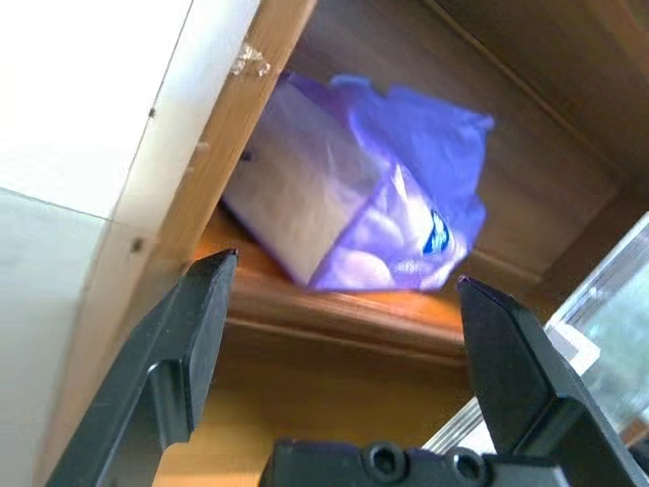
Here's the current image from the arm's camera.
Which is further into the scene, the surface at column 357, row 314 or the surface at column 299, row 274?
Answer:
The surface at column 357, row 314 is further.
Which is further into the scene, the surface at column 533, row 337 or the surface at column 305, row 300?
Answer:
The surface at column 305, row 300 is further.
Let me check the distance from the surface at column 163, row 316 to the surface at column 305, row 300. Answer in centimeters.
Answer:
Around 13.2cm.
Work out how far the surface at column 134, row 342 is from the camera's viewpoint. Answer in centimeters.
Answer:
Depth: 7.2cm.
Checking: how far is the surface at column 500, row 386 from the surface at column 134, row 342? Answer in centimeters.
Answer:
The distance is about 7.7cm.
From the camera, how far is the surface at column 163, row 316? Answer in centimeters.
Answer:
It's roughly 7.8cm from the lens.
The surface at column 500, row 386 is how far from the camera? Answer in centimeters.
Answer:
Maybe 8.8cm.
